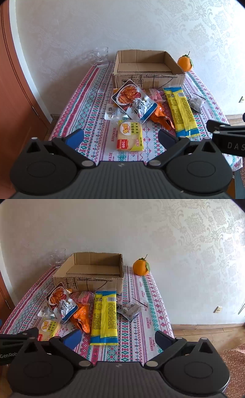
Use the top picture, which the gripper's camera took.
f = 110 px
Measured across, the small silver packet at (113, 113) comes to 0.041 metres.
